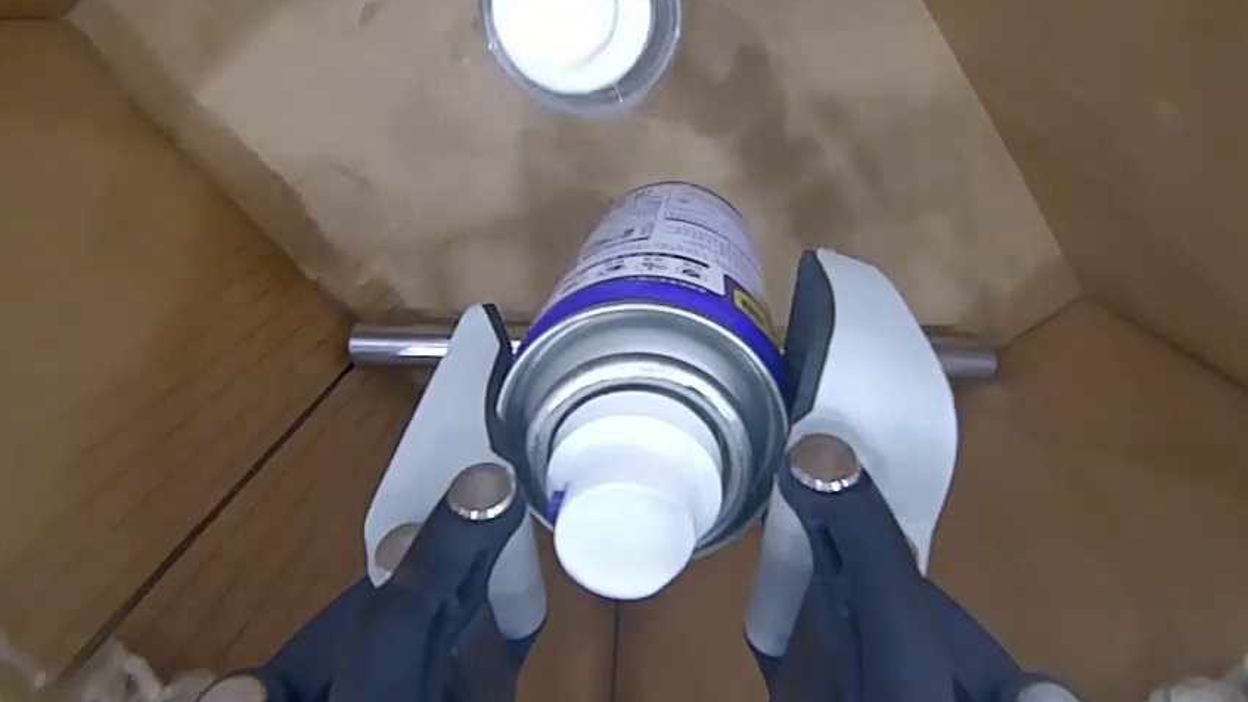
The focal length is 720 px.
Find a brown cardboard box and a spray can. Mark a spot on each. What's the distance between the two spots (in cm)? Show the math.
Brown cardboard box: at (1012, 37), depth ≈ 18.2 cm
Spray can: at (645, 384), depth ≈ 9.3 cm
Gap across the image ≈ 11.9 cm
Depth gap = 18.2 − 9.3 = 8.9 cm
Total distance = √(gap across the image² + depth gap²) = √(11.9² + 8.9²) = 14.9 cm
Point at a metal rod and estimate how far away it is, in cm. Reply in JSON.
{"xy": [966, 357], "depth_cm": 24.8}
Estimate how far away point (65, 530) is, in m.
0.139
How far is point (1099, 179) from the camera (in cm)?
18.0
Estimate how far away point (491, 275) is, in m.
0.246
